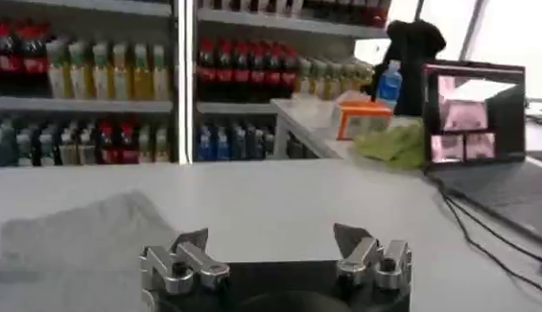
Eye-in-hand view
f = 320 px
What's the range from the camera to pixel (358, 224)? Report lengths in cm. Roughly 48.8 centimeters.
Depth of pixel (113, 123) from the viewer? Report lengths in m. The depth is 1.336 meters.
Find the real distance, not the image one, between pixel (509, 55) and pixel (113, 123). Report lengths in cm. Close to 269.3 centimeters.
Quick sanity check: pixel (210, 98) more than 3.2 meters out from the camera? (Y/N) N
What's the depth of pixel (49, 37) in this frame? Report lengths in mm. Close to 1193 millimeters.
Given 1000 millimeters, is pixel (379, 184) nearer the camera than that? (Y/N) Y
